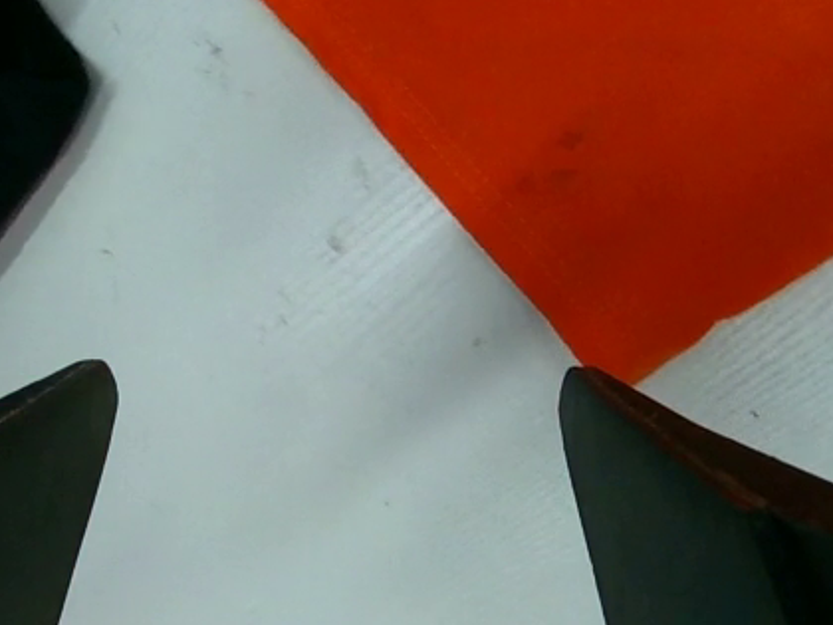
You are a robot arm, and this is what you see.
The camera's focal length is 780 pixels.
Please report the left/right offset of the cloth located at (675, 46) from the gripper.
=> Right by 100 mm
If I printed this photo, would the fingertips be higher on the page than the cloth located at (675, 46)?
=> No
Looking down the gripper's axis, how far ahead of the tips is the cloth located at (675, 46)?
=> ~127 mm
